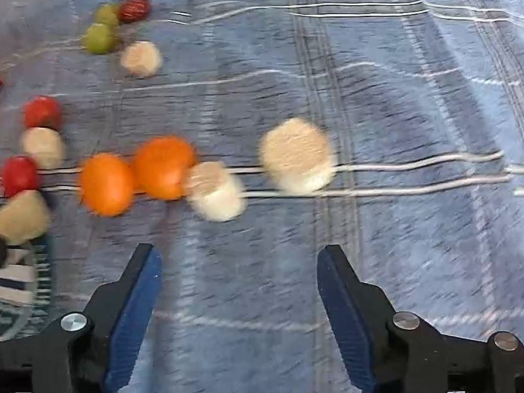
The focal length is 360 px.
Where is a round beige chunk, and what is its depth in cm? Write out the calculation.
Location: (297, 156)
Opposite edges: (279, 125), (317, 190)
Apparent span = sqrt((317 - 279)^2 + (190 - 125)^2) = 75 px
True span ≈ 3.9 cm
Distance from the camera = focal length * true span / apparent span = 360 * 3.9 / 75 = 18.7 cm
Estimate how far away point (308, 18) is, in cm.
26.1
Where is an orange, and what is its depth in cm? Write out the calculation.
Location: (164, 161)
Opposite edges: (151, 195), (174, 136)
Apparent span = sqrt((174 - 151)^2 + (195 - 136)^2) = 63 px
True span ≈ 3.5 cm
Distance from the camera = focal length * true span / apparent span = 360 * 3.5 / 63 = 20.0 cm
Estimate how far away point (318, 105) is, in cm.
21.9
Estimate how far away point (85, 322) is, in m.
0.07
